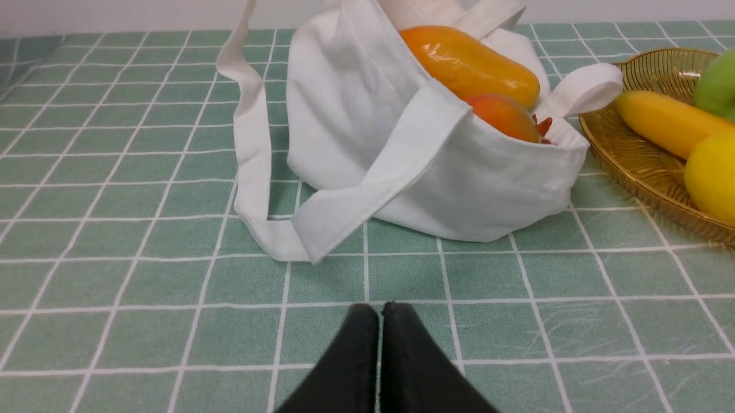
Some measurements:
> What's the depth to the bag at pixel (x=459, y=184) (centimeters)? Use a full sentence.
The estimated depth of the bag at pixel (x=459, y=184) from the camera is 28.4 cm.
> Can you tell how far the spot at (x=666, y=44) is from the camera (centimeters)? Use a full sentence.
Seen from the camera, the spot at (x=666, y=44) lies at a depth of 54.6 cm.
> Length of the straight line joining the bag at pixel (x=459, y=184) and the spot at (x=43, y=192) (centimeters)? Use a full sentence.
distance from the bag at pixel (x=459, y=184) to the spot at (x=43, y=192) is roughly 28.6 cm
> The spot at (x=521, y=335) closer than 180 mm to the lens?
No.
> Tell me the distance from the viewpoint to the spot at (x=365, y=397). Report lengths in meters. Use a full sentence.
The spot at (x=365, y=397) has a depth from the camera of 0.078 m.
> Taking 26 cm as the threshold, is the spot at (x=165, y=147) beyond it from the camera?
Yes.
